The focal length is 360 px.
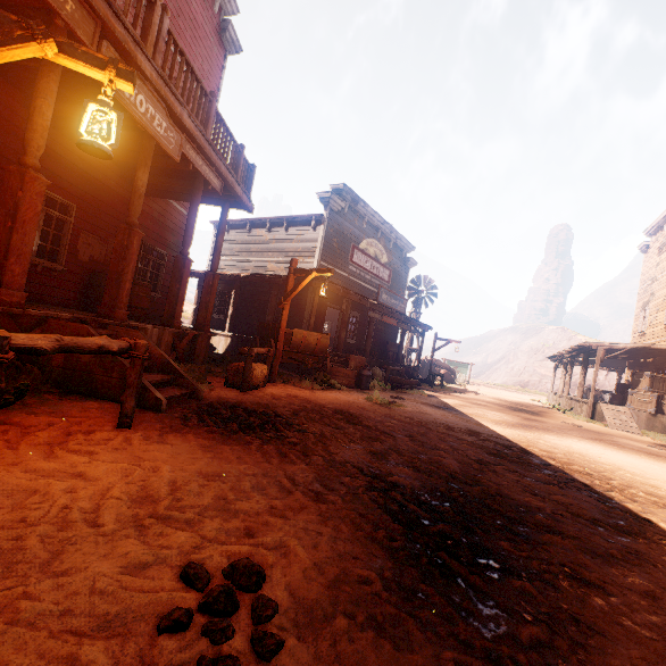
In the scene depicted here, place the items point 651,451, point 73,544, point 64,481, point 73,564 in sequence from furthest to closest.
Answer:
point 651,451 > point 64,481 > point 73,544 > point 73,564

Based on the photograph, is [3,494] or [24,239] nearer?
[3,494]

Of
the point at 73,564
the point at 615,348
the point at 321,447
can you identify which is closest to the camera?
the point at 73,564

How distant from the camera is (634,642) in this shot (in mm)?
1834

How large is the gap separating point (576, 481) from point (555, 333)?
2832 inches

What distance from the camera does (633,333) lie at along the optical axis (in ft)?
79.0

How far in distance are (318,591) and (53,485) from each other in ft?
6.01

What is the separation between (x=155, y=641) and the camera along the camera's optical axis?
138 centimetres

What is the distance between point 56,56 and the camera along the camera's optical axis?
272 centimetres

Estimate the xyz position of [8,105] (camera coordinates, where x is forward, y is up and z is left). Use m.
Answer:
(6.76, 4.12, 5.87)

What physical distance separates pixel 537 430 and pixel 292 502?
9.48m

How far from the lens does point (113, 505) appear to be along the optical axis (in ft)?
7.35

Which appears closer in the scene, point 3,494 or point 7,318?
point 3,494

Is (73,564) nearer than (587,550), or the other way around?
(73,564)

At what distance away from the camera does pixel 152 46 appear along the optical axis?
5.61 metres

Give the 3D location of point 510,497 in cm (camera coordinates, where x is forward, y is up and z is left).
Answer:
(381, -175, -190)

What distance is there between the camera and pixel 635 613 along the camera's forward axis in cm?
209

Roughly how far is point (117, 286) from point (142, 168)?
7.05ft

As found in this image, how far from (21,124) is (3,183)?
3.90 metres

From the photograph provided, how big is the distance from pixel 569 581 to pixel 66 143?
10.9m

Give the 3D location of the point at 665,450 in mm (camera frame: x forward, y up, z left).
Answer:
(10624, -3523, -9956)

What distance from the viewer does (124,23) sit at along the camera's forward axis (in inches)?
189

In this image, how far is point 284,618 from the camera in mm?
1566
